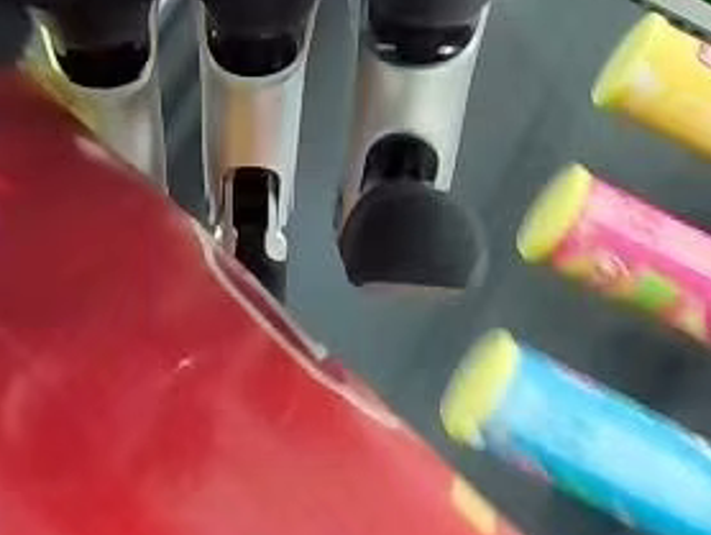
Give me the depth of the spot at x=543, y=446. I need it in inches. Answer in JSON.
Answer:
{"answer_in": 16.6}
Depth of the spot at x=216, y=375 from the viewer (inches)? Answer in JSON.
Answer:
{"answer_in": 3.7}
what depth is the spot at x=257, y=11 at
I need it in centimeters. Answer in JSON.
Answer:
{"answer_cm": 13.0}
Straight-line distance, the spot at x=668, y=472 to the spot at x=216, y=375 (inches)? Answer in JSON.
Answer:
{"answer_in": 14.8}
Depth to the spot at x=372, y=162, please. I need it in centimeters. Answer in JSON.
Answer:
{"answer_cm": 15.1}
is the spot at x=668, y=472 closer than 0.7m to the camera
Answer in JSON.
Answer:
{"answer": true}
